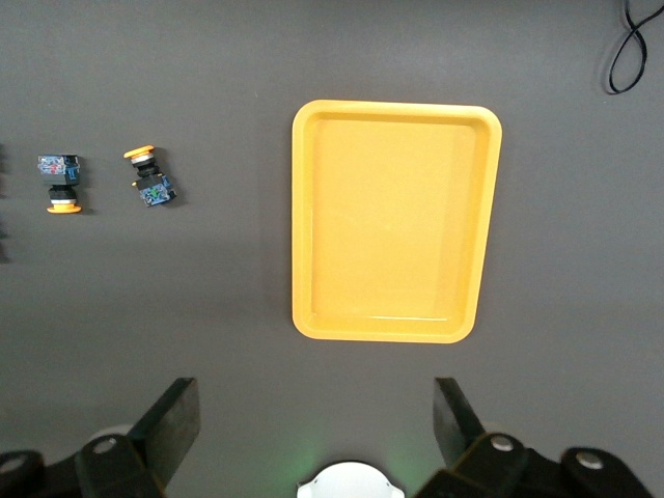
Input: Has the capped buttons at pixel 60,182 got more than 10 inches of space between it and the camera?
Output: Yes.
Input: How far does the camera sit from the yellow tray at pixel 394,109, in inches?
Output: About 20 inches.
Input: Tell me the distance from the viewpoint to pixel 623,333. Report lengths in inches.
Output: About 24 inches.
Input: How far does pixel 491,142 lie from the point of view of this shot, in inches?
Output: About 20 inches.
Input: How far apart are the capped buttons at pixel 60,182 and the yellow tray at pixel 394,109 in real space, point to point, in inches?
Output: About 18 inches.
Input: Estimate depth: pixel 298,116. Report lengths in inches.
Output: About 20 inches.
